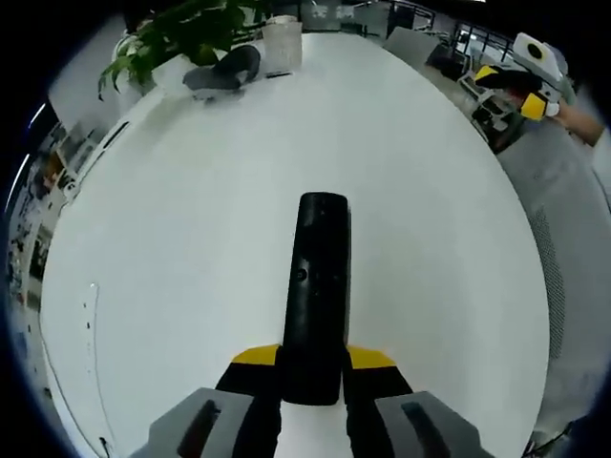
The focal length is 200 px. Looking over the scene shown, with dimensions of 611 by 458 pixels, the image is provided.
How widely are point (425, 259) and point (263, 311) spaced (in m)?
0.13

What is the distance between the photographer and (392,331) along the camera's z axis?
0.13 metres

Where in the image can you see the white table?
[191, 239]

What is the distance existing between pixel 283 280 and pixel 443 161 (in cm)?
22.2

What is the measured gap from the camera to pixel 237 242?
0.15m

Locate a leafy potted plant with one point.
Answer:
(186, 34)

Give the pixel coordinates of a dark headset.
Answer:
[224, 72]

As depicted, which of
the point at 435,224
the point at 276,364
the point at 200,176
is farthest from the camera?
the point at 200,176

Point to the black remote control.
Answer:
[316,290]

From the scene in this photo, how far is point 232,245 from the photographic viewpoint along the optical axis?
154 millimetres

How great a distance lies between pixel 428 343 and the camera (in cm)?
12.1

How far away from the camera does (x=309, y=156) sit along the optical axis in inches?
7.51

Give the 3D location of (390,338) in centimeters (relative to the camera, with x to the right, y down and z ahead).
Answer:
(5.2, 6.4, 12.5)

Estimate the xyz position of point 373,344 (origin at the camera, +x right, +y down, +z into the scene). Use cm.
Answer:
(4.0, 6.7, 12.4)

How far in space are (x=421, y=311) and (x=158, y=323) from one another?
21.7 cm

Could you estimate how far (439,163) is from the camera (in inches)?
7.48

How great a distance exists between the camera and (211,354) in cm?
12.1

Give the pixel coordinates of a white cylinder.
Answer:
(283, 43)

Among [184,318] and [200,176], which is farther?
[200,176]

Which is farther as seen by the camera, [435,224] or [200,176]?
[200,176]

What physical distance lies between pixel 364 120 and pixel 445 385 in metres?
0.30

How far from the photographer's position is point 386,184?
0.17 metres
